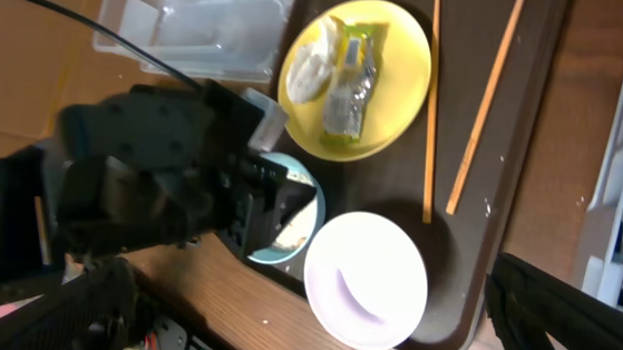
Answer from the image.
What's the distance from my viewpoint to the yellow plate? Answer in a sentence. Answer: It's about 14.8 inches away.
i wonder if the yellow plate is wider than 15 inches Answer: no
Where along the depth axis is the light-blue bowl, counting from the camera? Answer in a sentence. Answer: The camera is 16.0 inches from the light-blue bowl.
